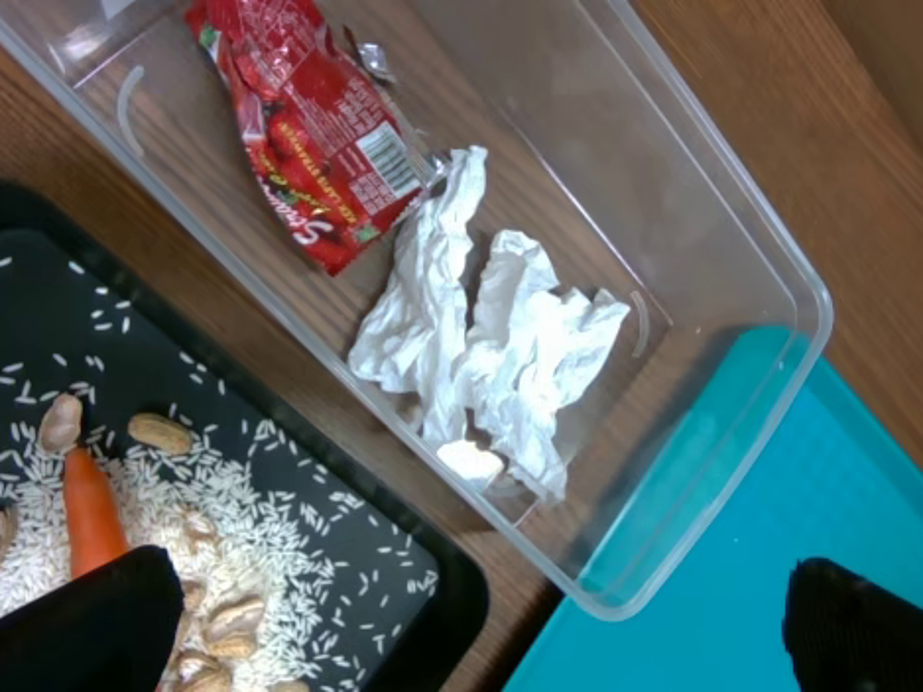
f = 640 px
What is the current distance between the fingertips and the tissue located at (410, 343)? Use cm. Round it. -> 21
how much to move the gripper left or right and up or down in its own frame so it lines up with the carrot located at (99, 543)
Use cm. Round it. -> left 15 and down 10
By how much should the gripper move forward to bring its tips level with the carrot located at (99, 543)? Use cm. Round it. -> 12
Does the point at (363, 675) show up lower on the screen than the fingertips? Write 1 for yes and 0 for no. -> 1
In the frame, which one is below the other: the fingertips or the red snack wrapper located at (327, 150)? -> the fingertips
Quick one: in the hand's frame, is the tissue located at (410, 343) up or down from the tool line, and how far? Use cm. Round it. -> down 5
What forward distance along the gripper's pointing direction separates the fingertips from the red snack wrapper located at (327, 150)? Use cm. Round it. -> 22
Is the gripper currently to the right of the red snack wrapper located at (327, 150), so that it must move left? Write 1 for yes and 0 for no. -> 1
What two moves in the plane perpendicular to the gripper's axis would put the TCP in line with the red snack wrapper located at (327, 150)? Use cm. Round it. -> left 7 and up 3
